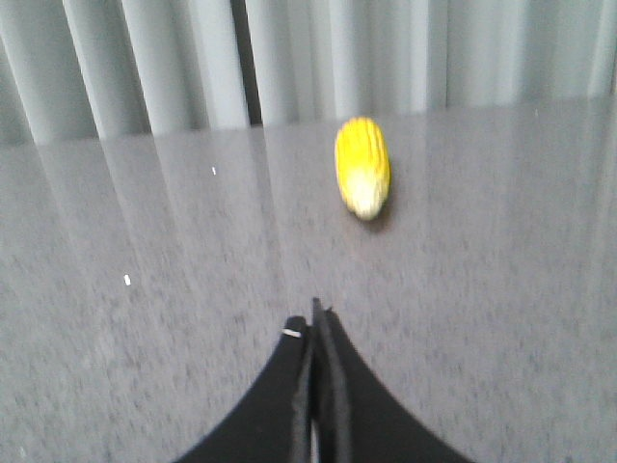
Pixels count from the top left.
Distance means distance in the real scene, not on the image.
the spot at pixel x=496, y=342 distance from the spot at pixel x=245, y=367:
5.1 inches.
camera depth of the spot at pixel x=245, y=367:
9.7 inches.
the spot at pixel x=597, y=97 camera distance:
27.2 inches.
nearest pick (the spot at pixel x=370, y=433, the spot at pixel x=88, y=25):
The spot at pixel x=370, y=433.
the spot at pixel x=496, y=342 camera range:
9.7 inches.
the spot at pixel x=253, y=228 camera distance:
15.7 inches.
